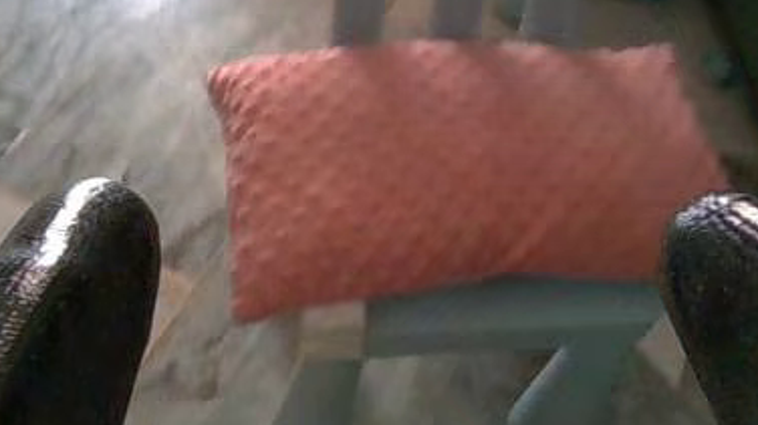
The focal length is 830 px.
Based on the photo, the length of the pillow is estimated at 16 inches.
